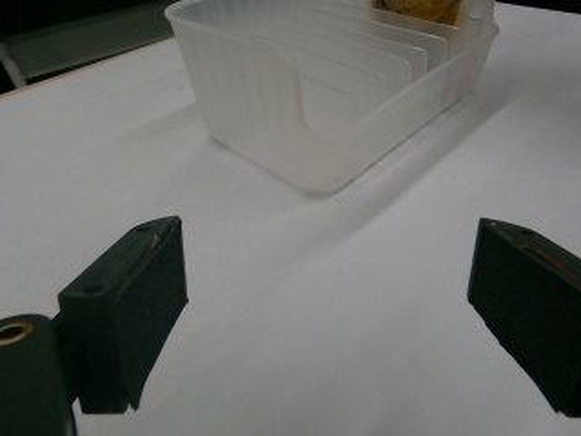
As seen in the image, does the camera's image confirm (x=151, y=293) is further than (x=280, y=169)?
No

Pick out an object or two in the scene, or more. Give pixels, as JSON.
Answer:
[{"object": "tray", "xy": [333, 100]}]

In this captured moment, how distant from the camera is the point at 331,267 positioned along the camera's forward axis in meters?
0.213

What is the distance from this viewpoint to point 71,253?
8.97 inches

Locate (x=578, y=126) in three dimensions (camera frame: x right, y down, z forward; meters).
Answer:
(0.224, -0.071, 0.304)

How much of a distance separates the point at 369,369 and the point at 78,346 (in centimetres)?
13.5

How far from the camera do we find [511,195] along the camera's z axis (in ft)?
0.817

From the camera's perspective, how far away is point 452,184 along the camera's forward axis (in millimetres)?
259

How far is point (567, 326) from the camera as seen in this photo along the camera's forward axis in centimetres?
6.8

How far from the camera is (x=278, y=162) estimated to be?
0.828ft

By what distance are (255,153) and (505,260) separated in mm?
203

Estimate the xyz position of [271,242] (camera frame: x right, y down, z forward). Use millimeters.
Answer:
(-11, 14, 228)

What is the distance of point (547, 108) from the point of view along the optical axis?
1.064 feet

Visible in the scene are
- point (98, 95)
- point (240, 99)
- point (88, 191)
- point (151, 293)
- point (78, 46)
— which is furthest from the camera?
point (78, 46)

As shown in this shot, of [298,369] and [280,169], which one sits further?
[280,169]

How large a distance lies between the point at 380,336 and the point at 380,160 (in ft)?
0.451

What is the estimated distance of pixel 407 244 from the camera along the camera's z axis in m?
0.223

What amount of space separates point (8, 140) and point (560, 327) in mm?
384
